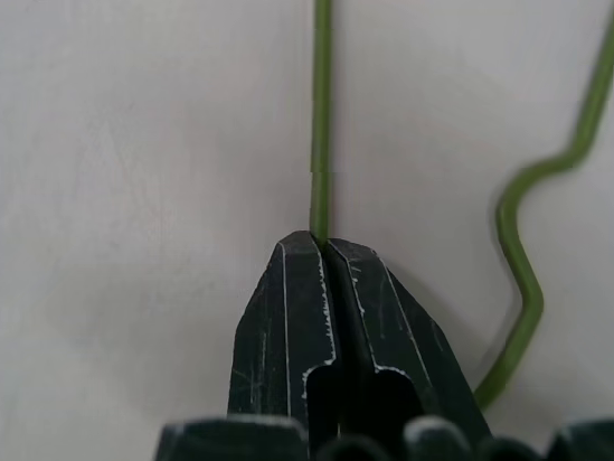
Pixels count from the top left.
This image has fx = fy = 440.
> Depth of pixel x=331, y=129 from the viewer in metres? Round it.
approx. 0.11 m
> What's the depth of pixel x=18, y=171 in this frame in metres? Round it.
approx. 0.11 m
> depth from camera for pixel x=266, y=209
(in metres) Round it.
approx. 0.11 m
